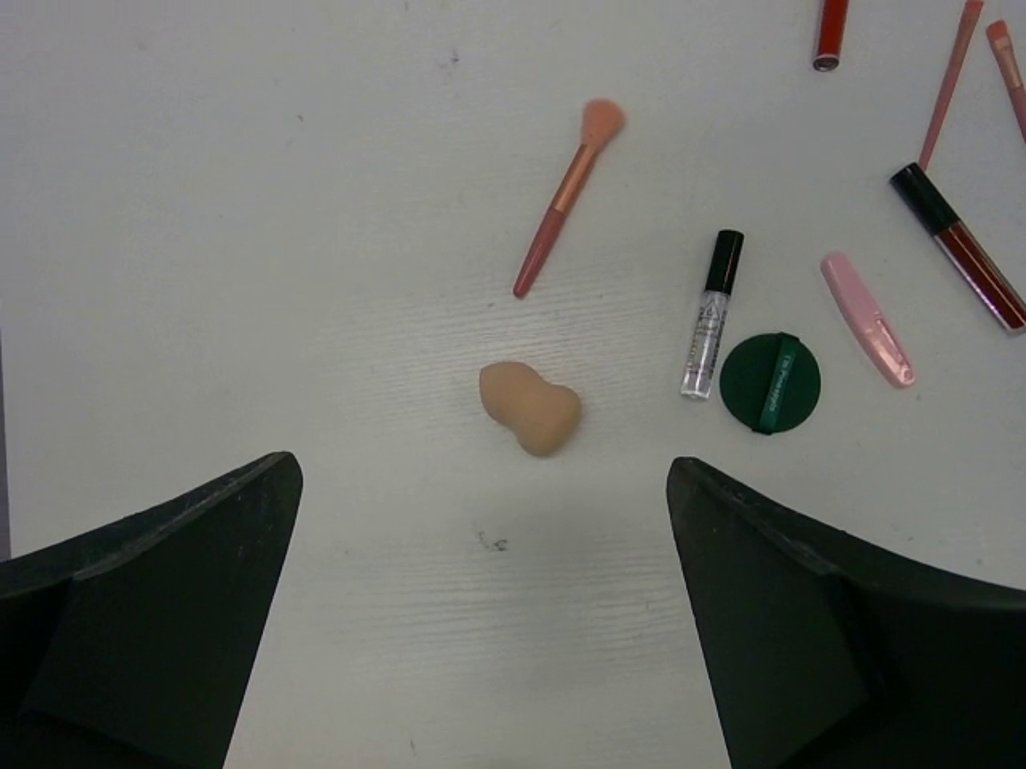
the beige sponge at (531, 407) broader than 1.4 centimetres Yes.
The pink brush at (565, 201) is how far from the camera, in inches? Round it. The depth is 13 inches.
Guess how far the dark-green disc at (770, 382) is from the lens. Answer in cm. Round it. Roughly 32 centimetres from the viewpoint.
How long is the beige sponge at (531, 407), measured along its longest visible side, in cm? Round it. Best guess, 5 centimetres.
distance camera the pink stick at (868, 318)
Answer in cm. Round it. It's about 32 centimetres away.
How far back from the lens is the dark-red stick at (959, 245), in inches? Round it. It's 13 inches away.
